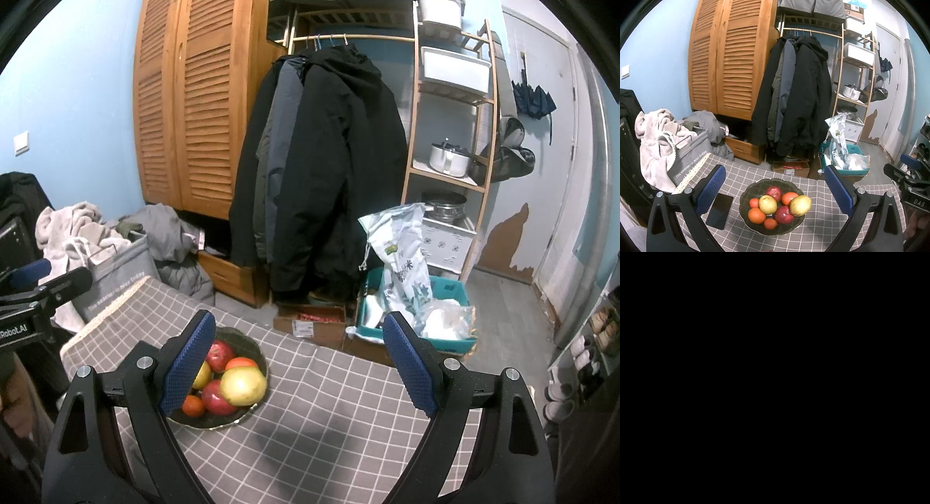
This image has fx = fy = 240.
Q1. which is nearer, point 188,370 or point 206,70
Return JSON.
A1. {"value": "point 188,370"}

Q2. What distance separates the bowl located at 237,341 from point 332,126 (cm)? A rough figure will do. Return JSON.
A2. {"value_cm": 58}

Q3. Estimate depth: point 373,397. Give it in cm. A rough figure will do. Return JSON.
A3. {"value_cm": 39}

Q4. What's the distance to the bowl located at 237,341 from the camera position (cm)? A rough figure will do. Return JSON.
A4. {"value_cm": 50}

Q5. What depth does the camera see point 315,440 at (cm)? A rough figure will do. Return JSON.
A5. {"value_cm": 32}

